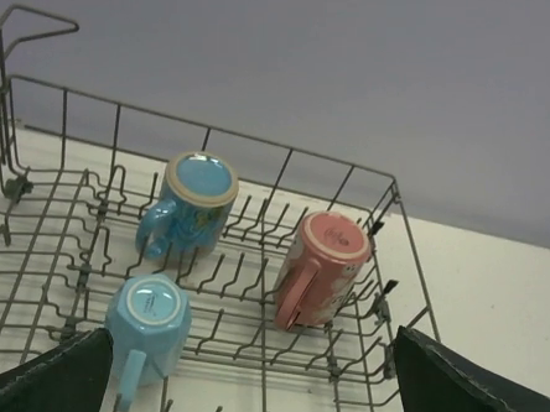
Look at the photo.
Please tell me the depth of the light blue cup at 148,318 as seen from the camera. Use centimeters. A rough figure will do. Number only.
41
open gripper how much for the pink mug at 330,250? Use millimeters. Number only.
81
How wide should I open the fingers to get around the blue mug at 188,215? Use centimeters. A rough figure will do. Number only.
8
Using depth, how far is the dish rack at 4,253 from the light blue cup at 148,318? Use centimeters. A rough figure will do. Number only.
25
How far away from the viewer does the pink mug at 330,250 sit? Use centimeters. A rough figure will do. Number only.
52
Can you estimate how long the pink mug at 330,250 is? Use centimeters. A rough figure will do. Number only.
14
